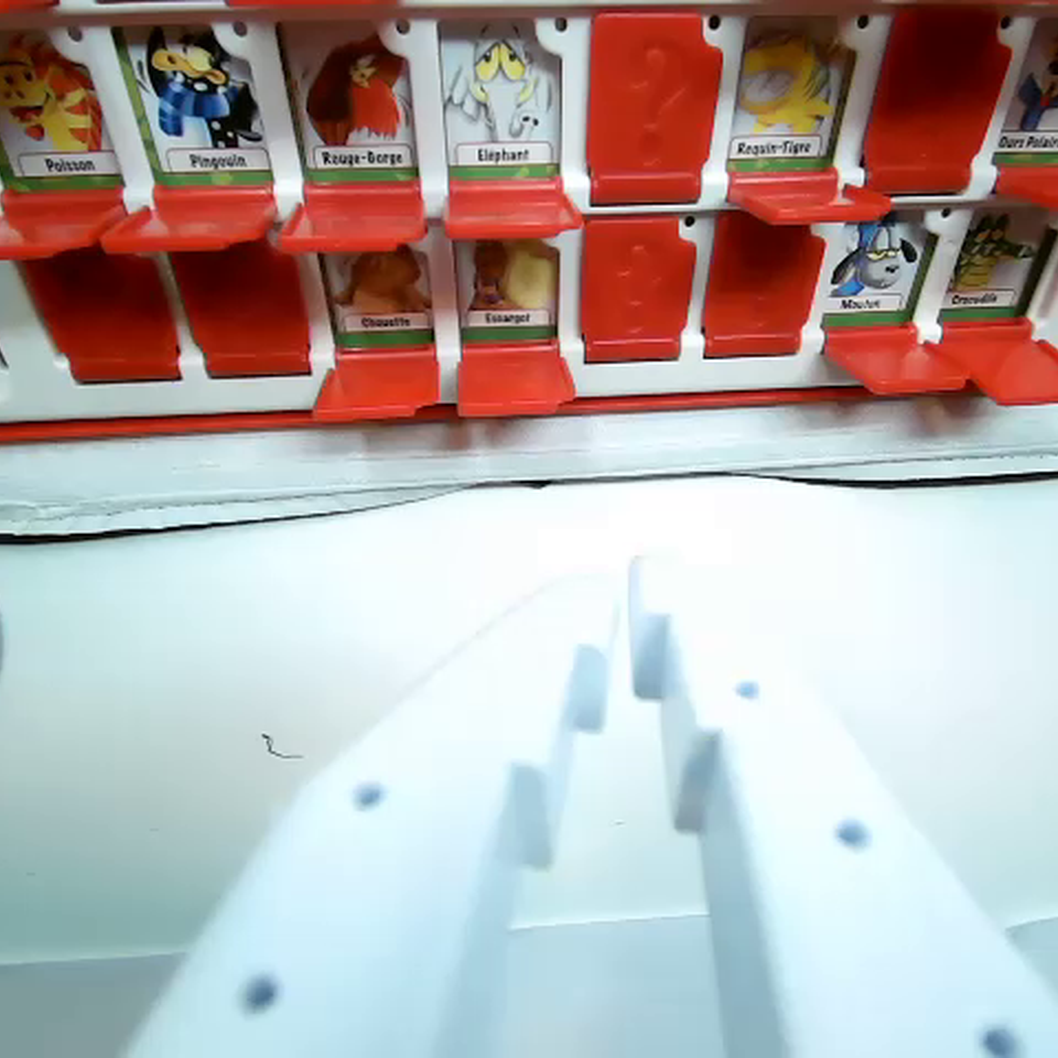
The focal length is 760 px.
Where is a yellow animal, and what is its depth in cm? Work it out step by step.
Location: (785, 87)
Opposite edges: (742, 79), (830, 88)
Apparent size = √((830 − 742)² + (88 − 79)²) = 88 px
Physical size ≈ 2.1 cm
Distance from the camera = focal length × physical size / apparent size = 760 × 2.1 / 88 = 18.1 cm
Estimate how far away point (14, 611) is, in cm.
21.7
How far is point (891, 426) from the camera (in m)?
0.22
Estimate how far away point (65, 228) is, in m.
0.16
